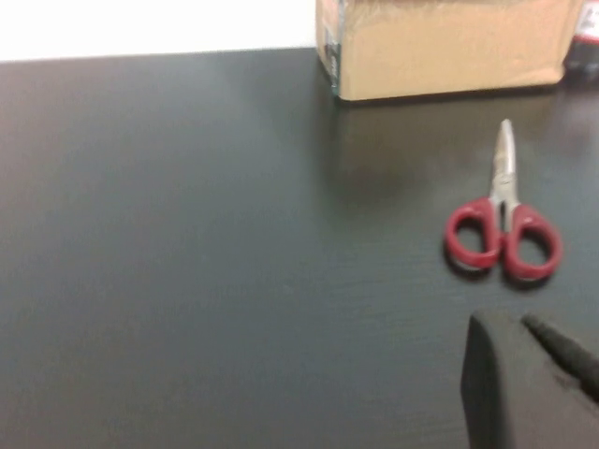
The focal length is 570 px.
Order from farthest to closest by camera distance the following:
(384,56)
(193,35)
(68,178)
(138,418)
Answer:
1. (193,35)
2. (384,56)
3. (68,178)
4. (138,418)

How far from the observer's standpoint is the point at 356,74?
456mm

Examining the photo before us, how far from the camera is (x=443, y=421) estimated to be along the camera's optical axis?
25.2cm

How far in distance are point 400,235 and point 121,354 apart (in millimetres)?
173

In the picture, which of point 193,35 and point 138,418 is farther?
point 193,35

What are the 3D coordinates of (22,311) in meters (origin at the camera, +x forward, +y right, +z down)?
(0.297, -0.142, 0.038)

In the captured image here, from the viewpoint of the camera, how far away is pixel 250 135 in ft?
1.41

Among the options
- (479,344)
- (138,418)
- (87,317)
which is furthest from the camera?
(87,317)

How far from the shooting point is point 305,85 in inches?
19.50

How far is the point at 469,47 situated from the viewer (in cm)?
45.8

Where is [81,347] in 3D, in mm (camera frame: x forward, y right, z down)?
(281, -105, 54)

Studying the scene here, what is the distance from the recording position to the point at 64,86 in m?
0.48

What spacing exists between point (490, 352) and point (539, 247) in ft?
0.88

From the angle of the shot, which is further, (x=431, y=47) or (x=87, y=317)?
(x=431, y=47)

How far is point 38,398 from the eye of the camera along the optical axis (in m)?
0.26

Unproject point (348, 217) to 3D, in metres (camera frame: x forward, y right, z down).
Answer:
(0.358, 0.033, -0.012)

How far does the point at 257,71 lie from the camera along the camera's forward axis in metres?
0.51

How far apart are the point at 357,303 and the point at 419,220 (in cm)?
8.4

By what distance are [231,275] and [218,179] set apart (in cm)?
9.3

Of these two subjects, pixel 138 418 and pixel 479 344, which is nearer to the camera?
pixel 479 344

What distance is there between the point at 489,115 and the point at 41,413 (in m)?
0.38

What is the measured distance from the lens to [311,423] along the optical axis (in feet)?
0.82

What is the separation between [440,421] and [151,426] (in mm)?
127
